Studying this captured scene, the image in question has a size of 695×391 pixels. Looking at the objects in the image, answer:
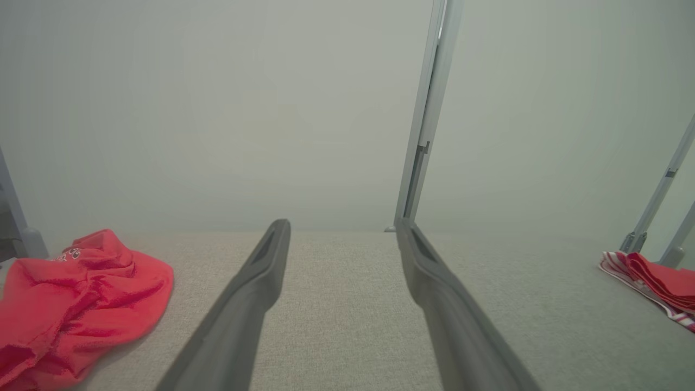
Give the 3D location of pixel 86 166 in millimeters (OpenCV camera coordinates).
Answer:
(-608, -96, 595)

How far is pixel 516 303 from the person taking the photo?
12.68 inches

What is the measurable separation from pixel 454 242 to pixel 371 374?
1.038 feet

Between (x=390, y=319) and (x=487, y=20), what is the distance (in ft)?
2.38

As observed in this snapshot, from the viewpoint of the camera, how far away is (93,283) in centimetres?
24.3

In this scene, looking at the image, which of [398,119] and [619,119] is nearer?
[398,119]

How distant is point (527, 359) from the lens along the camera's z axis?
24.8cm

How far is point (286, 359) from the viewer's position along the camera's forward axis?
0.759ft

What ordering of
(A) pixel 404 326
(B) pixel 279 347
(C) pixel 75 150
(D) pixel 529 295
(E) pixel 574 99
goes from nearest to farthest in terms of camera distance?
(B) pixel 279 347
(A) pixel 404 326
(D) pixel 529 295
(C) pixel 75 150
(E) pixel 574 99

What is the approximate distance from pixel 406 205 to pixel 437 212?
0.11 metres

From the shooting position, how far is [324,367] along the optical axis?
22.7 cm

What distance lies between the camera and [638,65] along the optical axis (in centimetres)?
72.2

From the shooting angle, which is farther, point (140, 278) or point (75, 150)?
point (75, 150)

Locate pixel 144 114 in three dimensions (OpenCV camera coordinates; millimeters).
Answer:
(-453, -208, 578)

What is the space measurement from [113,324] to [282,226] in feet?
0.79

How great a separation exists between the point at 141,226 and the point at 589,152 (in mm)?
1323

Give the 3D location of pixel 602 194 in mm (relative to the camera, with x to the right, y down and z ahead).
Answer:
(887, -47, 894)

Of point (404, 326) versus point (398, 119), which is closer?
point (404, 326)

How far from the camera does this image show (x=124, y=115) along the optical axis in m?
0.57

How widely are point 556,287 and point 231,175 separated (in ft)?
2.24

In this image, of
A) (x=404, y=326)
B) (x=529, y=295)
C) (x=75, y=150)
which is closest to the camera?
(x=404, y=326)

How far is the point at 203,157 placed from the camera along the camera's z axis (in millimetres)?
638

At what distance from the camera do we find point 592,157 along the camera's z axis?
2.713ft
